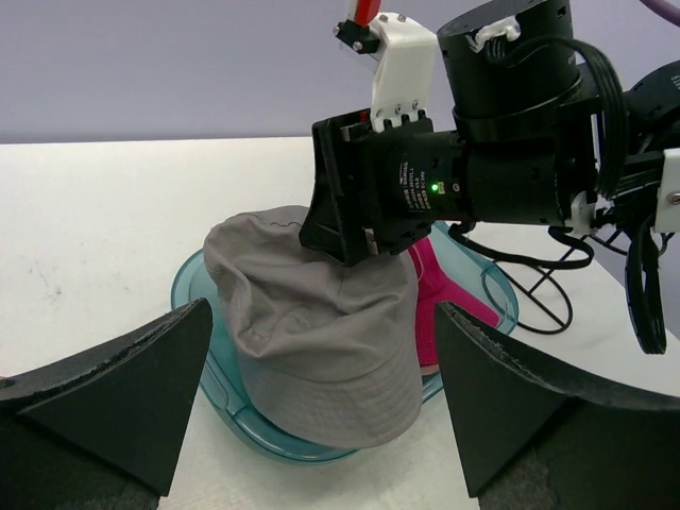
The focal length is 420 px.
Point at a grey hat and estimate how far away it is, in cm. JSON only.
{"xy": [322, 329], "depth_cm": 30.9}
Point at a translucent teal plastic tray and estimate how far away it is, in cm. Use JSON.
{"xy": [473, 271], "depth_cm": 53.4}
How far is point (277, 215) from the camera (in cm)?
38.5
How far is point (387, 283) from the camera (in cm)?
33.4
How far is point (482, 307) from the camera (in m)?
0.469
